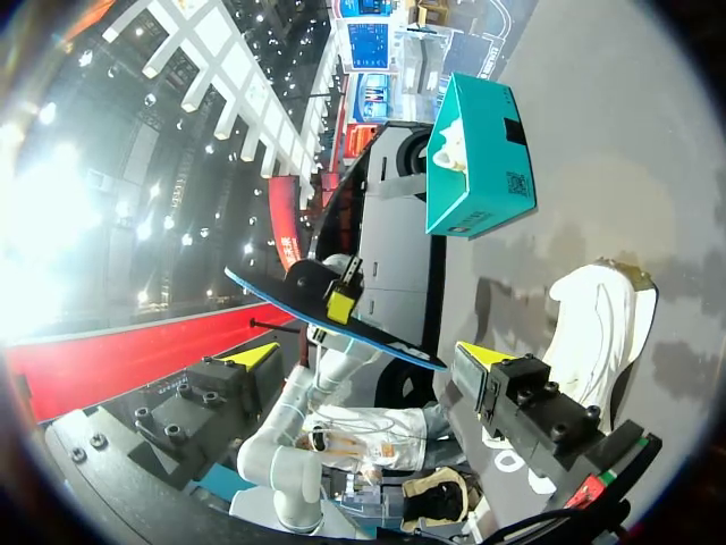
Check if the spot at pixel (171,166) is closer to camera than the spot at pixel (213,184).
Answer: Yes
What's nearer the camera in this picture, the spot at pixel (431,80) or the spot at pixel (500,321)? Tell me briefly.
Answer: The closer one is the spot at pixel (500,321).
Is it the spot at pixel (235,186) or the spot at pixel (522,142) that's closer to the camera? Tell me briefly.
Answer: The spot at pixel (522,142) is closest.
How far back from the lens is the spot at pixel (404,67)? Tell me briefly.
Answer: The depth is 4.41 metres.
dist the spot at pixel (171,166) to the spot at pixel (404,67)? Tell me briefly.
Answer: Approximately 5.85 metres.
